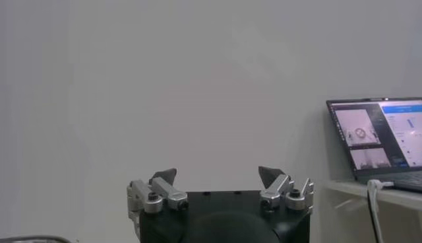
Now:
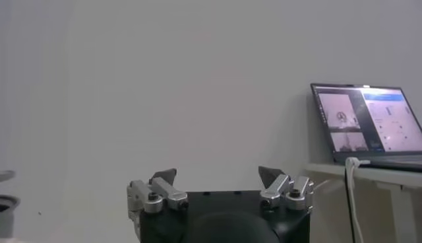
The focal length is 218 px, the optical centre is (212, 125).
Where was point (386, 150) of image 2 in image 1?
[411, 165]
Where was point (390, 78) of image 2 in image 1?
[409, 87]
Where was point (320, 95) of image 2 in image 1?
[336, 112]
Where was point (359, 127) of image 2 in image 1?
[379, 142]
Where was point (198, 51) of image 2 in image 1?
[214, 78]
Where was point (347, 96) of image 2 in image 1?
[364, 110]
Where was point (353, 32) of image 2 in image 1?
[367, 45]
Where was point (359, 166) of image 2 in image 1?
[382, 189]
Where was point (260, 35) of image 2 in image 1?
[273, 57]
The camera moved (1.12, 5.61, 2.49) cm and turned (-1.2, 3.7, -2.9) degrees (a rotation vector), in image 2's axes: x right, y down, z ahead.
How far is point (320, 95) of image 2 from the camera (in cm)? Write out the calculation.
In image 1: (336, 112)
Lens distortion: small
Corrected for the turn = (336, 112) rotated by (1.2, -3.7, 2.9) degrees = (319, 114)
Shift in y = 114 - 95 = 19 px
Pixels from centre = 114 - 125 = -11 px
Depth = (focal length · move down - pixels from centre · move ahead) / shift = (218 · 5.61 - (-11) · 2.49) / 19 = (1222.98 - (-27.39)) / 19 = 1250.37 / 19 = 65.8 cm
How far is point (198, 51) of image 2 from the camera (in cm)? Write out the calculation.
In image 1: (214, 78)
Lens distortion: small
Corrected for the turn = (214, 78) rotated by (1.2, -3.7, 2.9) degrees = (202, 73)
Shift in y = 73 - 51 = 22 px
Pixels from centre = 73 - 125 = -52 px
Depth = (focal length · move down - pixels from centre · move ahead) / shift = (218 · 5.61 - (-52) · 2.49) / 22 = (1222.98 - (-129.48)) / 22 = 1352.46 / 22 = 61.5 cm
